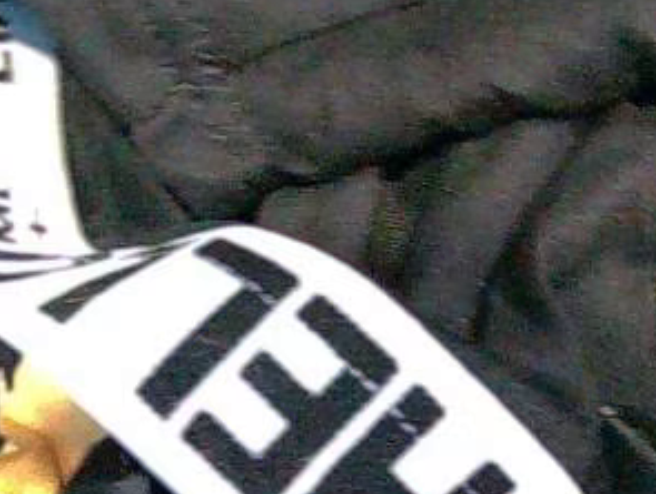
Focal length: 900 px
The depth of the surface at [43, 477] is 122 millimetres.
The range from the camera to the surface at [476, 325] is 122 millimetres.
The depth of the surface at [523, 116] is 130 millimetres.
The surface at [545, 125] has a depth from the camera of 131 millimetres.
